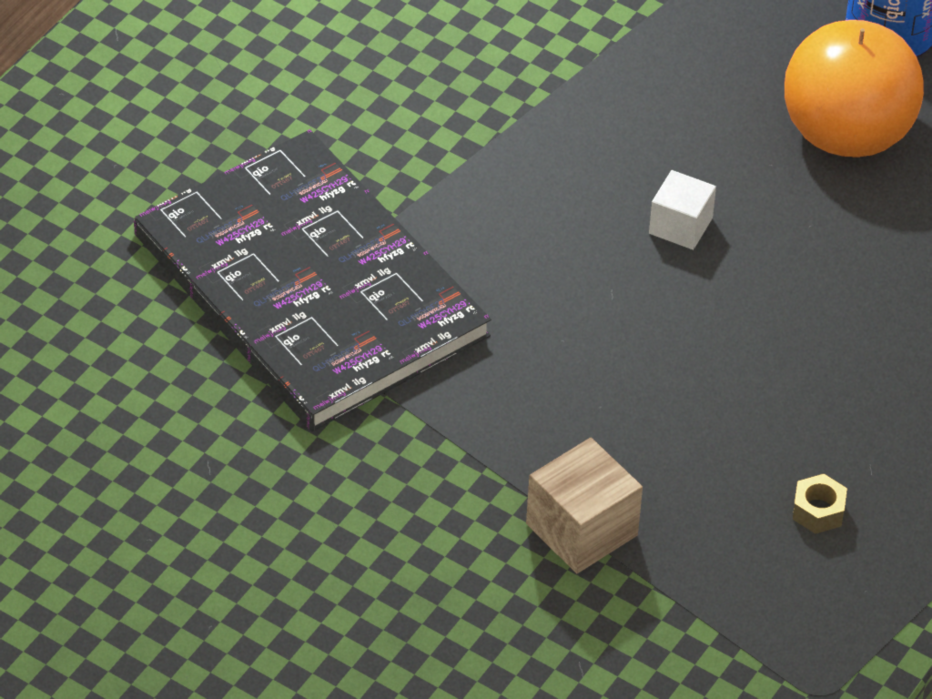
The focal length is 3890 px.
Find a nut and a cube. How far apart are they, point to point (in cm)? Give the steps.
Nut: pixel (822, 492), depth ≈ 202.4 cm
Cube: pixel (583, 505), depth ≈ 197.0 cm
Difference across the image ≈ 12.6 cm
Depth difference = 202.4 − 197.0 = 5.4 cm
Distance = √(difference across the image² + depth difference²) = √(12.6² + 5.4²) = 13.7 cm
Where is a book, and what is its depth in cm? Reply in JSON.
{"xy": [311, 278], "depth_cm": 210.0}
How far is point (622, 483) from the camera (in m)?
1.98
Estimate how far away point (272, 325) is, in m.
2.08
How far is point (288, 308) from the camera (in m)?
2.09
